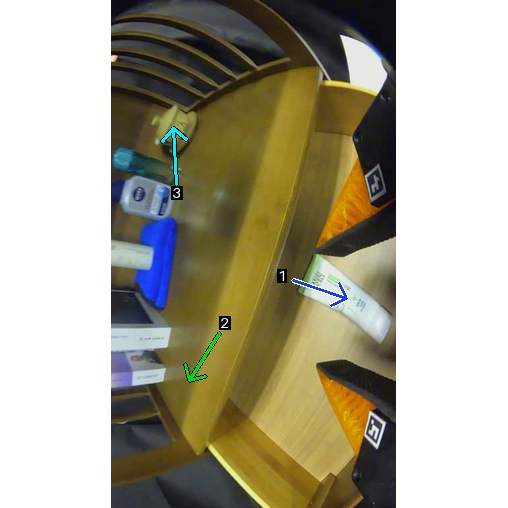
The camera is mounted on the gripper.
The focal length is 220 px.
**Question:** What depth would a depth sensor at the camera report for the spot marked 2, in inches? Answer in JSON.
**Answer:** {"estimate_in": 9.2}

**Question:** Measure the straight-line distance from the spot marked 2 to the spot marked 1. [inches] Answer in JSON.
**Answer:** {"estimate_in": 9.8}

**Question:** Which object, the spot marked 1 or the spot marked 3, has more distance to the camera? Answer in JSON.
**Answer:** {"estimate": "spot marked 3"}

